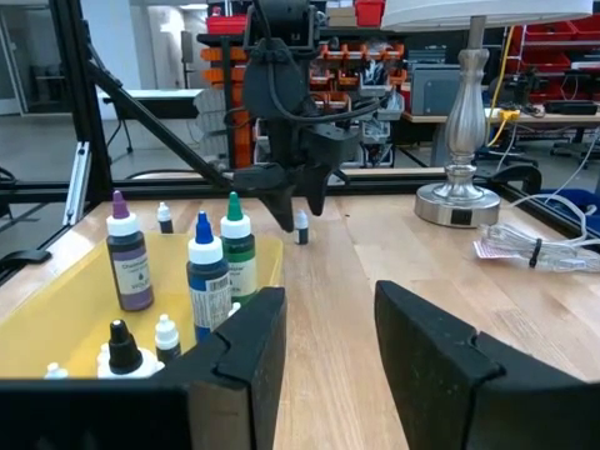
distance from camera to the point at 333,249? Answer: Its depth is about 21.2 inches.
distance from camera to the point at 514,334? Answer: Its depth is about 14.5 inches.
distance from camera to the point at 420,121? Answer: Its depth is about 85.3 inches.
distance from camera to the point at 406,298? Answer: Its depth is about 3.7 inches.
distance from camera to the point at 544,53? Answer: Its depth is about 128.5 inches.
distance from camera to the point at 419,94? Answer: Its depth is about 86.0 inches.
